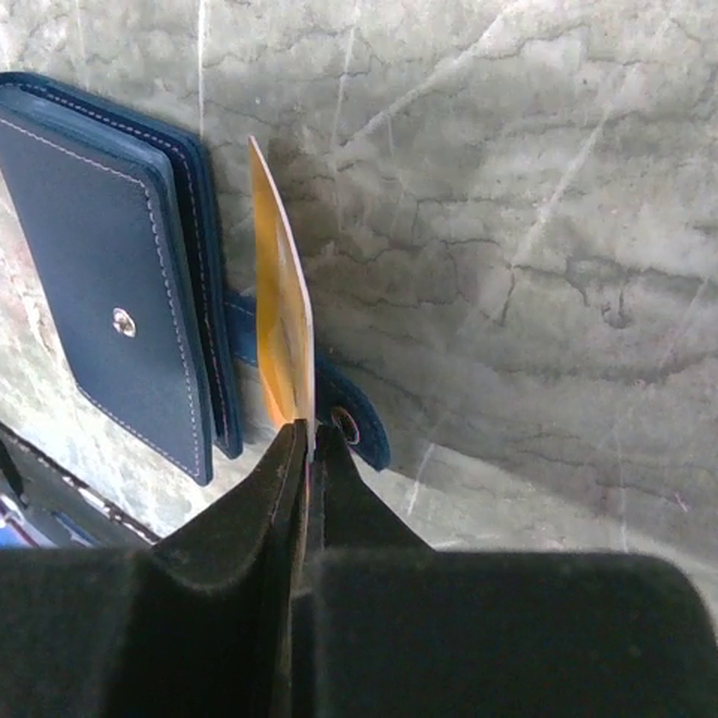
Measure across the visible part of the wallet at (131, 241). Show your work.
Real span ≈ 10.8 cm
Endpoints: (78, 90), (212, 472)
Apparent span = √((212 − 78)² + (472 − 90)²) = 405 px
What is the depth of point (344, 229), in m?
0.129
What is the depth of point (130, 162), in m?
0.134
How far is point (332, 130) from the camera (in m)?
0.118
